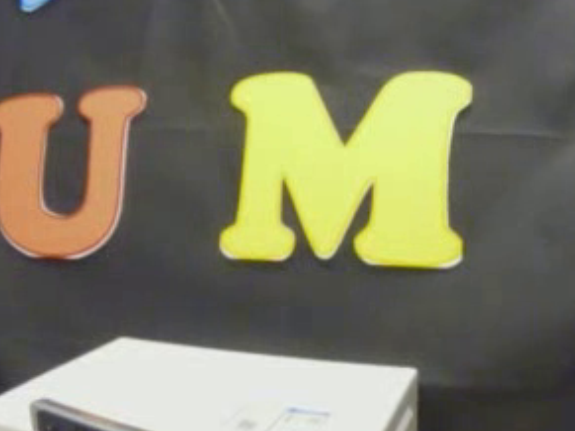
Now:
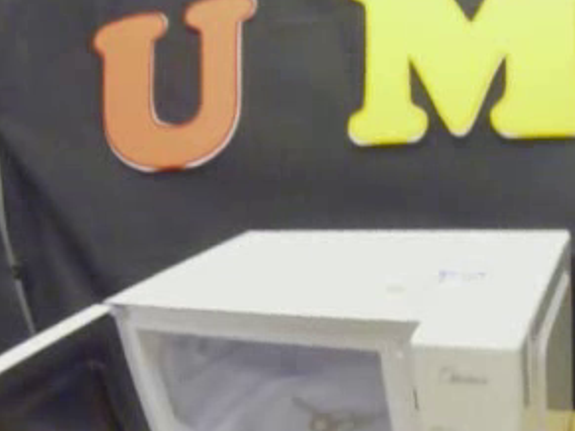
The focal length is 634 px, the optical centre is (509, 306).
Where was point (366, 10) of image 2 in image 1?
[247, 122]
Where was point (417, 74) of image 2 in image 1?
[289, 193]
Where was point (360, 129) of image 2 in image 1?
[231, 243]
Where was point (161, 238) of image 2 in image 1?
[39, 322]
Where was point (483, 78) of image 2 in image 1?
[350, 203]
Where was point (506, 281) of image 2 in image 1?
[348, 423]
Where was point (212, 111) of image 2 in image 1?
[95, 206]
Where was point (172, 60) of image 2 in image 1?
[64, 147]
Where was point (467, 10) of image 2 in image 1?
[342, 133]
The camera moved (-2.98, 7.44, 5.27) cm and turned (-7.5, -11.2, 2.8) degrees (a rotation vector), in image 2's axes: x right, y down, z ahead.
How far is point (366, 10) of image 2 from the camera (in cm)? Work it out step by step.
Same point in image 1: (247, 122)
Lens distortion: too large to triangulate
Depth by eye ~ 79.8 cm
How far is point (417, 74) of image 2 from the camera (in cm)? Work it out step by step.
Same point in image 1: (289, 193)
Lens distortion: too large to triangulate
Depth by eye ~ 82.2 cm
